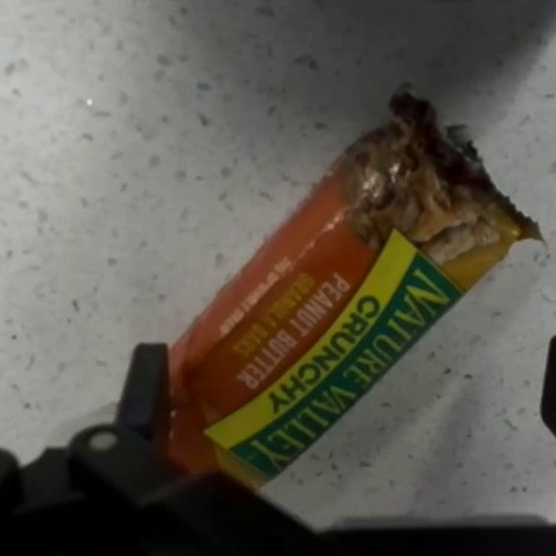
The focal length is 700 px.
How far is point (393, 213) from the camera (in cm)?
15.9
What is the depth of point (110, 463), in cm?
10.6
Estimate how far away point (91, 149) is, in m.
0.169
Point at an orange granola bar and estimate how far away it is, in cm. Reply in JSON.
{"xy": [268, 326], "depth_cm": 16.6}
